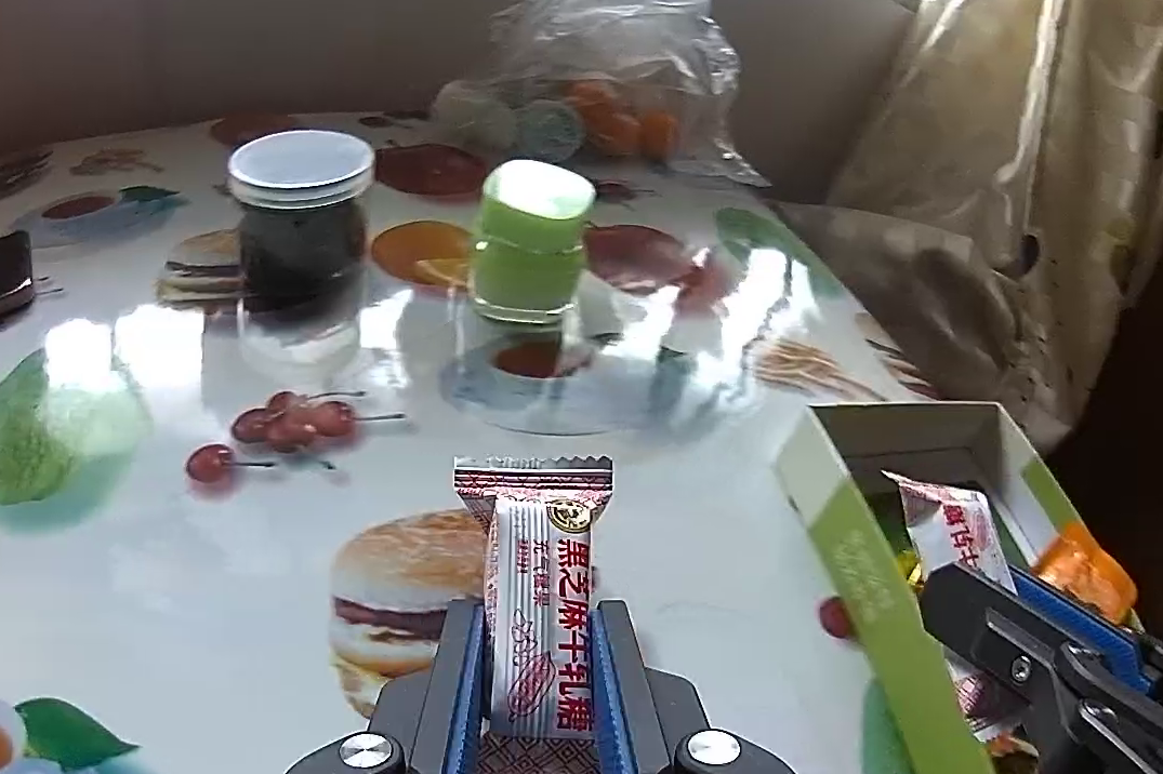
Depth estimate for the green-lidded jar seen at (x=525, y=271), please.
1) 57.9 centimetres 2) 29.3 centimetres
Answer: 2) 29.3 centimetres
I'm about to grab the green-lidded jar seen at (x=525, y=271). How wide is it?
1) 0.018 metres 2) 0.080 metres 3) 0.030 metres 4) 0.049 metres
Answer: 4) 0.049 metres
